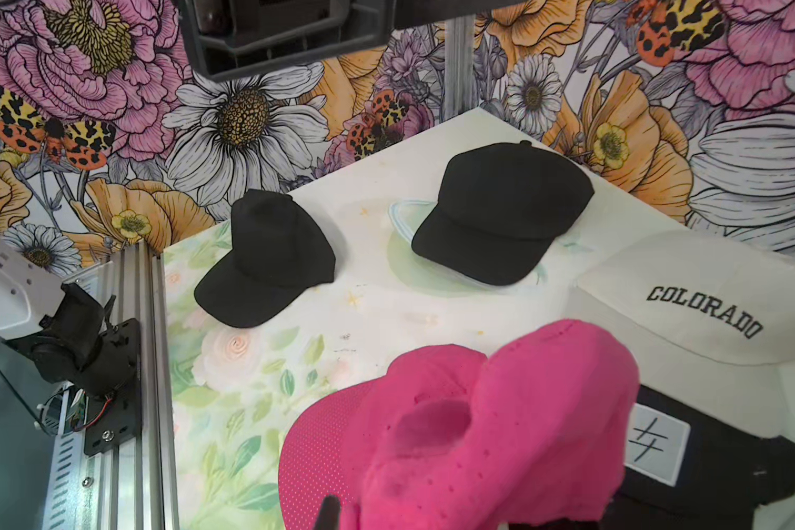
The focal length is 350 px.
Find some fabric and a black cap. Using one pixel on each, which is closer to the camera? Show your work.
Fabric: pixel (715, 296), depth ~ 31.7 cm
Black cap: pixel (280, 259), depth ~ 50.8 cm
Compare the depths: 31.7 < 50.8
Answer: fabric
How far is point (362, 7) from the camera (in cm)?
11.4
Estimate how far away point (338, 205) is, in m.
0.64
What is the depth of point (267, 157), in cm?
68.9
